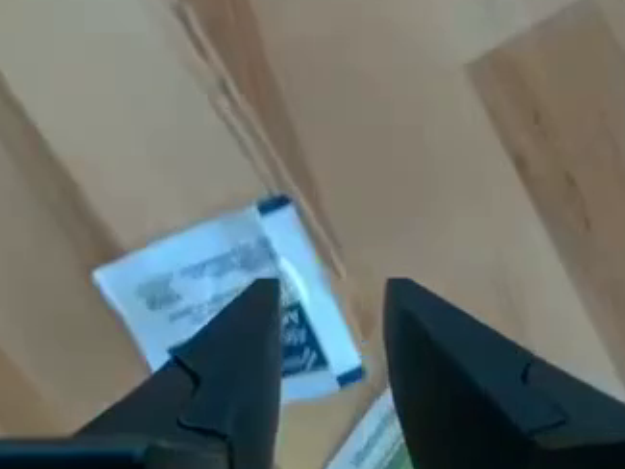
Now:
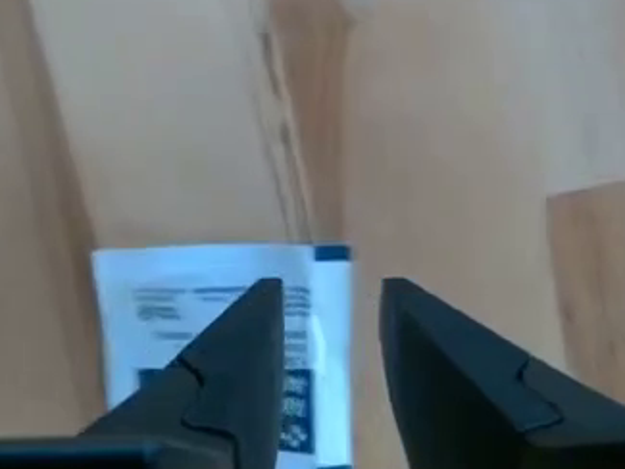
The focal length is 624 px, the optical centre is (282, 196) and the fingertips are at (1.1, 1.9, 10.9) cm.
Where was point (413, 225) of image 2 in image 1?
[359, 131]
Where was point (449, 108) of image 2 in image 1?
[352, 17]
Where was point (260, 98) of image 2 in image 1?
[195, 66]
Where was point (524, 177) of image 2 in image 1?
[438, 56]
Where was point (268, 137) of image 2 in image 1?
[212, 96]
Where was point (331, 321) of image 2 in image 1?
[300, 260]
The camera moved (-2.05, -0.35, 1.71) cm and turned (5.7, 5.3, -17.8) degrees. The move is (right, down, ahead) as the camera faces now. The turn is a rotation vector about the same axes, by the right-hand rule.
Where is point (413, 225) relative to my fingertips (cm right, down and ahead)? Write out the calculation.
In image 1: (359, 131)
Lens distortion: small
Without the rotation = (359, 131) rotated by (-5.7, -5.3, 17.8) degrees = (308, 210)
Disparity in x = 308 - 413 = -105 px
Pixels from centre = 308 - 282 = 26 px
Depth = (focal length * move right - pixels from centre * move ahead) / disparity = (624 * (-2.05) - 26 * 1.71) / (-105) = (-1279.2 - 44.46) / (-105) = -1323.66 / (-105) = 12.6 cm
Right of the camera = (x - centre x) * depth / focal length = (413 - 282) * 12.6 / 624 = 2.6 cm
Down from the camera = (y - centre y) * depth / focal length = (225 - 196) * 12.6 / 624 = 0.6 cm
Offset = (right, down, depth) - fingertips = (2.6, 0.6, 12.6) - (1.1, 1.9, 10.9) = (1.5, -1.3, 1.7) cm
Between the fingers? no
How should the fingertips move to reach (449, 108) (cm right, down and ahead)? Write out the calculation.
In image 1: (352, 17)
Lens distortion: small
Without the rotation = (352, 17) rotated by (-5.7, -5.3, 17.8) degrees = (334, 103)
Disparity in x = 334 - 449 = -115 px
Pixels from centre = 334 - 282 = 52 px
Depth = (focal length * move right - pixels from centre * move ahead) / disparity = (624 * (-2.05) - 52 * 1.71) / (-115) = (-1279.2 - 88.92) / (-115) = -1368.12 / (-115) = 11.9 cm
Right of the camera = (x - centre x) * depth / focal length = (449 - 282) * 11.9 / 624 = 3.2 cm
Down from the camera = (y - centre y) * depth / focal length = (108 - 196) * 11.9 / 624 = -1.7 cm
Offset = (right, down, depth) - fingertips = (3.2, -1.7, 11.9) - (1.1, 1.9, 10.9) = (2.1, -3.6, 1.0) cm
Between the fingers? no
